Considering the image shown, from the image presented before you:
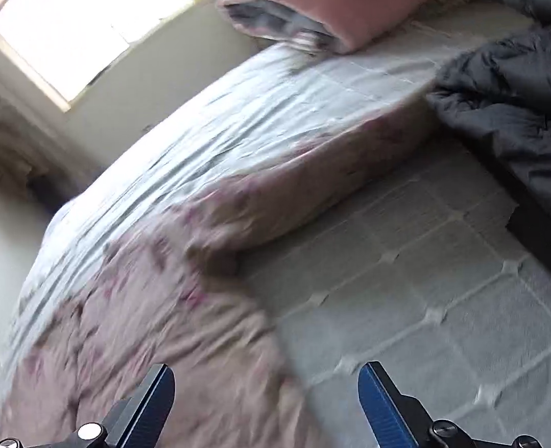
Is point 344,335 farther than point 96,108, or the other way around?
point 96,108

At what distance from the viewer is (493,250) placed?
0.652 feet

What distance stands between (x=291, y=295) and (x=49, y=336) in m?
0.476

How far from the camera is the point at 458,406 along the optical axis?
14.4 cm

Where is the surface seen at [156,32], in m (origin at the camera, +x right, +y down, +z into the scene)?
(-0.870, -1.513, 1.969)

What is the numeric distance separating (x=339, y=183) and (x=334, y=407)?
0.211m

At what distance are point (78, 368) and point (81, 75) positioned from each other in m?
2.605

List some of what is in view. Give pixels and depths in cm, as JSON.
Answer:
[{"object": "bed", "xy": [445, 314], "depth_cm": 19.0}]

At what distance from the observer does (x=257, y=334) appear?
0.251 metres

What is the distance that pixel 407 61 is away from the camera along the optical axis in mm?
478

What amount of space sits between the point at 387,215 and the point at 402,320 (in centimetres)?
10.7

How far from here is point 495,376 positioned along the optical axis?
0.468ft

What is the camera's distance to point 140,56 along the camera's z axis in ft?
6.671

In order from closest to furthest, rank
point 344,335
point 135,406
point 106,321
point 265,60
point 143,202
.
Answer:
point 135,406, point 344,335, point 106,321, point 143,202, point 265,60

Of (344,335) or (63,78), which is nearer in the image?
(344,335)

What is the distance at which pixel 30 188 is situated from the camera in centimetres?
188.5

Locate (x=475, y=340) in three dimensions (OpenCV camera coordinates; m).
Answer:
(0.132, 0.069, 0.166)

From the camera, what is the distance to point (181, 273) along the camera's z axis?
0.320m
